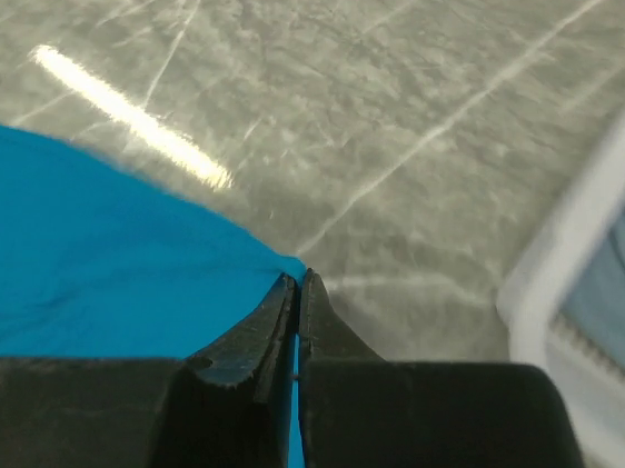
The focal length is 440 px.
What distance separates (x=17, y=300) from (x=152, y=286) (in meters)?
0.072

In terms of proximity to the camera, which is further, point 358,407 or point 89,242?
point 89,242

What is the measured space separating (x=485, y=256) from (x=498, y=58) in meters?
0.127

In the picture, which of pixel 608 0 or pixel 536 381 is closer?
pixel 536 381

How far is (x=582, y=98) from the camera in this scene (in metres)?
0.281

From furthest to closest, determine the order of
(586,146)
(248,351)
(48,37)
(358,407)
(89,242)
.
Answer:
(586,146)
(48,37)
(89,242)
(248,351)
(358,407)

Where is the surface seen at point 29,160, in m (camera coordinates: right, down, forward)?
(-0.156, -0.040, 0.240)

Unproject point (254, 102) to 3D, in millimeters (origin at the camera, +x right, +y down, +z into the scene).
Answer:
(-36, -80, 267)

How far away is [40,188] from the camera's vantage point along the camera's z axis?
23.5cm

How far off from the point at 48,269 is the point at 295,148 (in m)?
0.153

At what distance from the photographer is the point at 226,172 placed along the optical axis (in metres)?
0.265

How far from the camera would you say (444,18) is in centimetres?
27.5

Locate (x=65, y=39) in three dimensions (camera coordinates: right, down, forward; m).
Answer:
(-0.149, -0.117, 0.260)

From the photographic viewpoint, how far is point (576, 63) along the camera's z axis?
281 mm

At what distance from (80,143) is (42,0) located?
0.089 meters

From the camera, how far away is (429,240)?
0.273 m

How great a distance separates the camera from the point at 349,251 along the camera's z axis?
0.270 meters

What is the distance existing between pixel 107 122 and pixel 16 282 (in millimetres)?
103

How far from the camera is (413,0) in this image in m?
0.274

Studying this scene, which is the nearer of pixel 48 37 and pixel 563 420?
pixel 563 420

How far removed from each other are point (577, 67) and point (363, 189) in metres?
0.164

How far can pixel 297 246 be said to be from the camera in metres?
0.268

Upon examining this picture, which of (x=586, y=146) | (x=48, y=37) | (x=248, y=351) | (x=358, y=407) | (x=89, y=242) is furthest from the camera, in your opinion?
(x=586, y=146)
